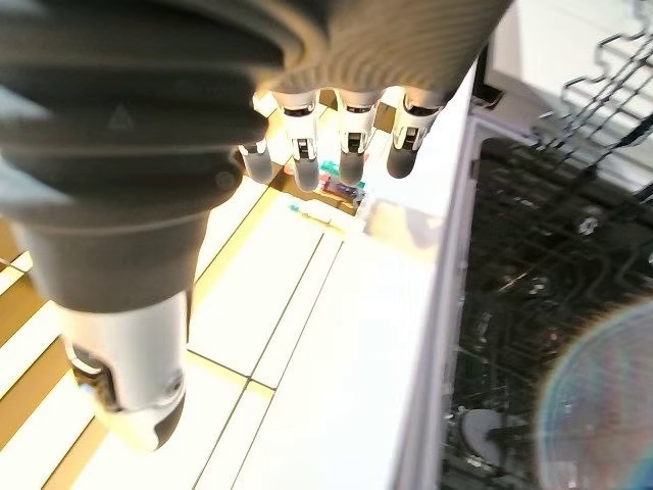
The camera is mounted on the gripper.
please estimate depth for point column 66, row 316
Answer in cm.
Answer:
6.1
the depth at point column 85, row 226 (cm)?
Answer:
5.0
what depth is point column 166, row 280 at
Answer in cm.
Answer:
6.3
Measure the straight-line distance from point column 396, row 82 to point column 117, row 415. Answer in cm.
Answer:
10.6
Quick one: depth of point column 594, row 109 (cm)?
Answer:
29.3
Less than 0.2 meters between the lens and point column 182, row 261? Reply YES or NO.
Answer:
YES
